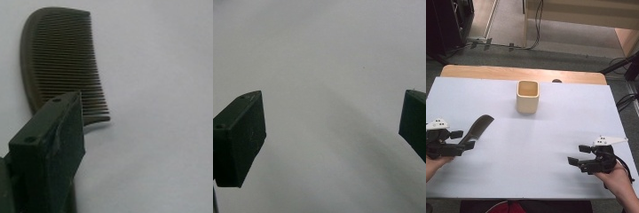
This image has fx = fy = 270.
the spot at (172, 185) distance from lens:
168 mm
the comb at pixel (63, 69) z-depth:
196 mm
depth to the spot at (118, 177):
166 mm
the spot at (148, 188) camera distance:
165 mm
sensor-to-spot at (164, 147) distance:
180 mm
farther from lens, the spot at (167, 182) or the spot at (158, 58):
the spot at (158, 58)
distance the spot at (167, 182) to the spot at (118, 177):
31 mm
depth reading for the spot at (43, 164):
72 mm
